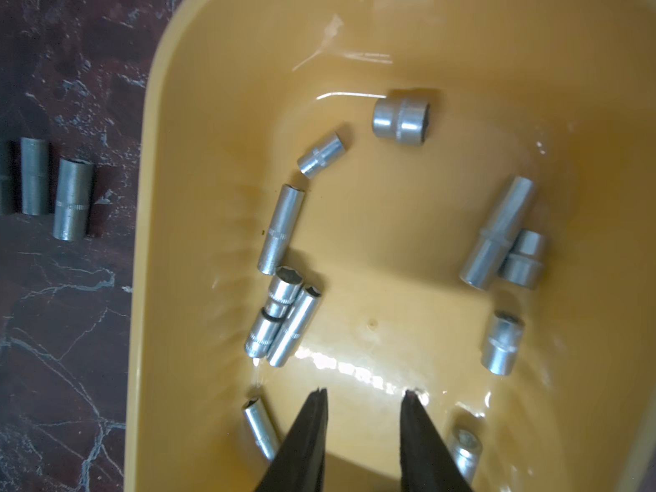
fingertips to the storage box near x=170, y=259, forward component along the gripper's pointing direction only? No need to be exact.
Around 3 cm to go.
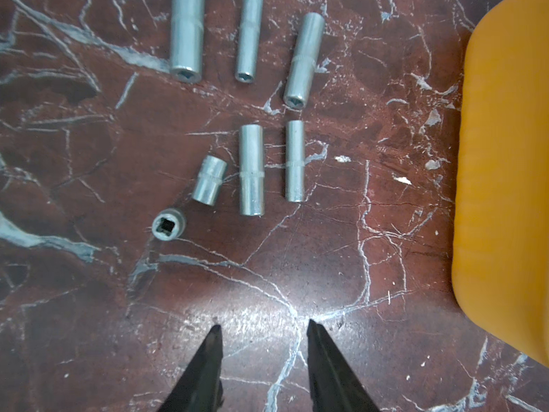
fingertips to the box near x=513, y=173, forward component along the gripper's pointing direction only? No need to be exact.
Around 6 cm to go.
